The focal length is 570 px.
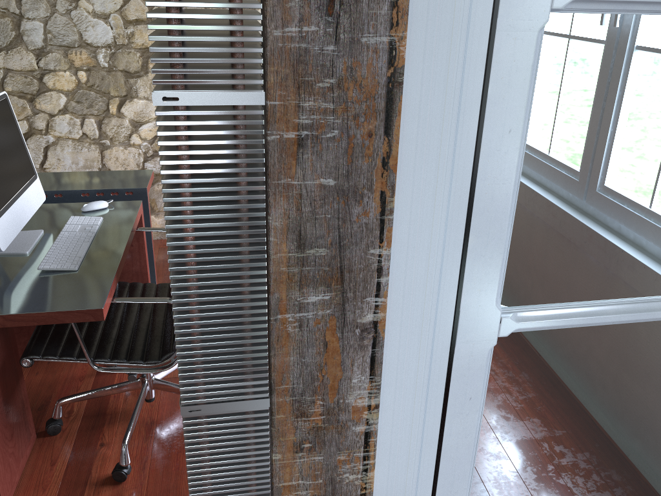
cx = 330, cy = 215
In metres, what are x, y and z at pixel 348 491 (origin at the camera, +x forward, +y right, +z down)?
(0.85, 0.03, 0.41)

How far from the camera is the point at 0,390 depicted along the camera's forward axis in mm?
1820

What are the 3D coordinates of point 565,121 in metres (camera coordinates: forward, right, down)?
(0.71, 0.29, -0.12)

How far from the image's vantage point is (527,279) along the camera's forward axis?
79cm

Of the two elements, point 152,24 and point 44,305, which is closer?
point 152,24

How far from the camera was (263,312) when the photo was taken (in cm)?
70

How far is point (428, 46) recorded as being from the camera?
24.7 inches

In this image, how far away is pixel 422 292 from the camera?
749 mm

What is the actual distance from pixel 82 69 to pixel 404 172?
3.15 metres

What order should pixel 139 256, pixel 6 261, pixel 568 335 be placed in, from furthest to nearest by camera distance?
pixel 139 256 → pixel 6 261 → pixel 568 335

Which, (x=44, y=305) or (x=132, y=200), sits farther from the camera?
(x=132, y=200)

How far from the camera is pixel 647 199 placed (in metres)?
0.77

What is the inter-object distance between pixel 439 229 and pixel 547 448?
18.2 inches

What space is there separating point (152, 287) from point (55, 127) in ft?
5.35

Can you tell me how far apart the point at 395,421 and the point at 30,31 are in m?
3.24

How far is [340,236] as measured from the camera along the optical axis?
27.1 inches

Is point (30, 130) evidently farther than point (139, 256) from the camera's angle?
Yes

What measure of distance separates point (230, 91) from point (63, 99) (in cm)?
318

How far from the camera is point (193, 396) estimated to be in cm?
72

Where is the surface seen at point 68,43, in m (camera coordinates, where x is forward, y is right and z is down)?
(3.25, -1.49, -0.98)

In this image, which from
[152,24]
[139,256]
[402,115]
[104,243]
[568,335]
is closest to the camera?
[152,24]

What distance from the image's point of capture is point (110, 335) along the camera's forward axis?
197cm

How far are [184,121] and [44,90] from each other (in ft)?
10.4
